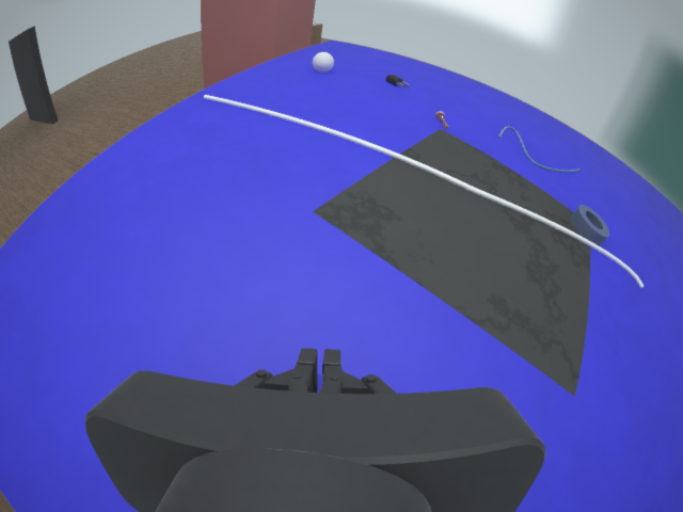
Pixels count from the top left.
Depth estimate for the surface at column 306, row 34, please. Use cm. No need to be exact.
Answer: Depth: 138 cm.
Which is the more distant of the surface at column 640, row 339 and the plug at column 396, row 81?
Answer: That would be the plug at column 396, row 81.
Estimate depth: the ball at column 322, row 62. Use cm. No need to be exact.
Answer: It's roughly 45 cm from the lens.
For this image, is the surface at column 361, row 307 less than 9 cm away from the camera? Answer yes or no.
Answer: no
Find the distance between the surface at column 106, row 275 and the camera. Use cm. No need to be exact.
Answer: 17 cm from the camera.
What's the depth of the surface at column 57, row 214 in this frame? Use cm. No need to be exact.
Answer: That's 19 cm.
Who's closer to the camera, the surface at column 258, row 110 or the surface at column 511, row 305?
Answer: The surface at column 511, row 305, it seems.
